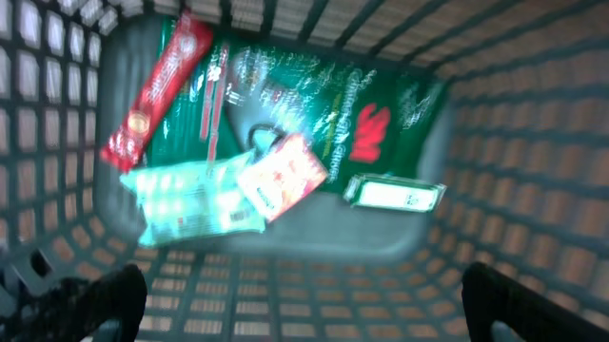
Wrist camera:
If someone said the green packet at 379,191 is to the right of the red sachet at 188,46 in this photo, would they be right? yes
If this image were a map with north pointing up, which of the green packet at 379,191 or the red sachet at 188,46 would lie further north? the red sachet
